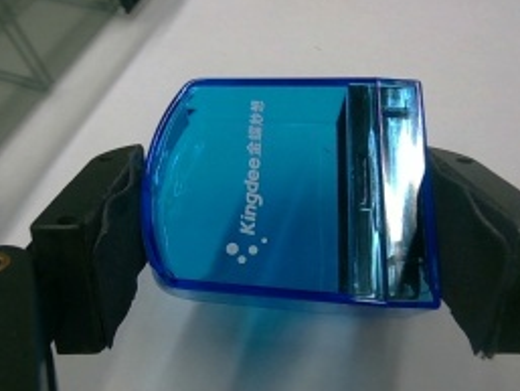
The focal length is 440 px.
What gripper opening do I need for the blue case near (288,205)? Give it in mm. 60
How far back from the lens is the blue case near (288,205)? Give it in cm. 9.1
